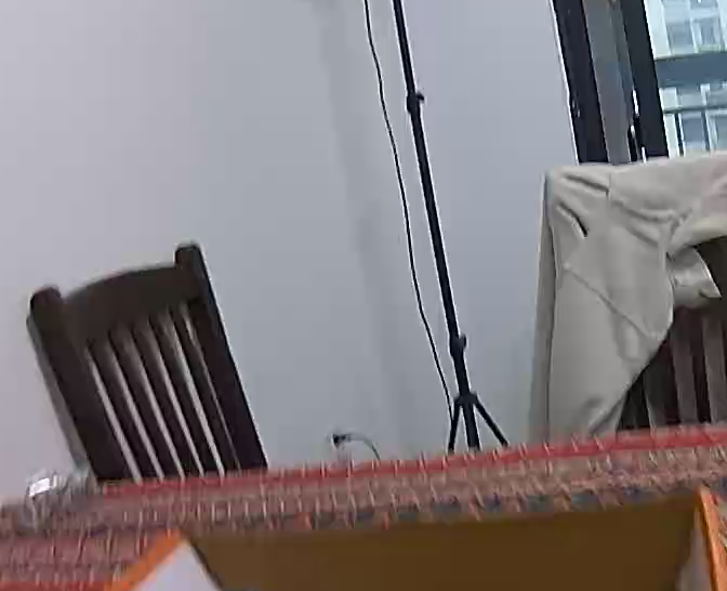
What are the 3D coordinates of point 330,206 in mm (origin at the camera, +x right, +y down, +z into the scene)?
(-82, -213, 1926)

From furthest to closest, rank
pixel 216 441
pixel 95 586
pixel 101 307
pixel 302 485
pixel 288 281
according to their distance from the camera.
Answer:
pixel 288 281 → pixel 216 441 → pixel 101 307 → pixel 302 485 → pixel 95 586

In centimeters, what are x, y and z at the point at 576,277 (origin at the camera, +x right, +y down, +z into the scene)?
(32.3, -3.0, 120.6)

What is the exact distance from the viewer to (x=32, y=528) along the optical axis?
78.4 cm

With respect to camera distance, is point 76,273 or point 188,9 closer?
point 76,273

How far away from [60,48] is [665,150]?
55.73 inches

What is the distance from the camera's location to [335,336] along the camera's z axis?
72.71 inches

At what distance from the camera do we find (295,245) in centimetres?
174.7

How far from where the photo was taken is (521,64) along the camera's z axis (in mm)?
1884

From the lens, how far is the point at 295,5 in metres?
1.896

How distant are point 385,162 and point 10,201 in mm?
1141

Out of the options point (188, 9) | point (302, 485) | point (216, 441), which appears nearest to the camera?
point (302, 485)

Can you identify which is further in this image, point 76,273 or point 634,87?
point 634,87

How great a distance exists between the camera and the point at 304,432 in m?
1.651

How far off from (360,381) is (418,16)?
0.885 m

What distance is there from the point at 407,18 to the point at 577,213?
0.878m

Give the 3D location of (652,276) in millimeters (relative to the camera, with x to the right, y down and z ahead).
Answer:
(428, -34, 1150)

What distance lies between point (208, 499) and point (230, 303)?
74.6 cm

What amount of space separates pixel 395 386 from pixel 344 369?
240 millimetres

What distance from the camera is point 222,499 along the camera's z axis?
748 mm

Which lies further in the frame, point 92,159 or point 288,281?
point 288,281

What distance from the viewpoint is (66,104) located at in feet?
3.696

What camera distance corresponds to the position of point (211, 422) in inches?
50.60
